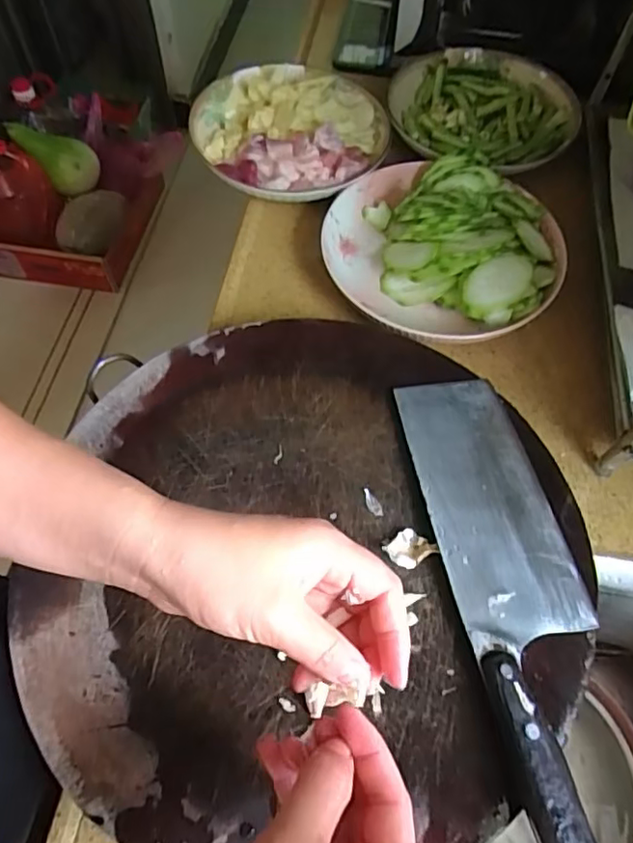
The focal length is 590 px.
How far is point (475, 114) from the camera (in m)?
0.60
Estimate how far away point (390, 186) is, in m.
0.50
